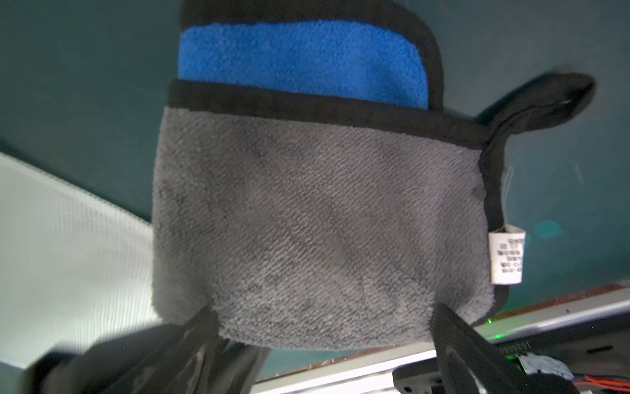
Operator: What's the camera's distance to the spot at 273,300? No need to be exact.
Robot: Approx. 93 mm
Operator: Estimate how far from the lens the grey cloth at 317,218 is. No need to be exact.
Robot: Approx. 97 mm
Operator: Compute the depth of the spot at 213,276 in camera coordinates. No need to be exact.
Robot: Approx. 93 mm
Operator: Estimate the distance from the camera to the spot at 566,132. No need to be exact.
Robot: Approx. 108 mm
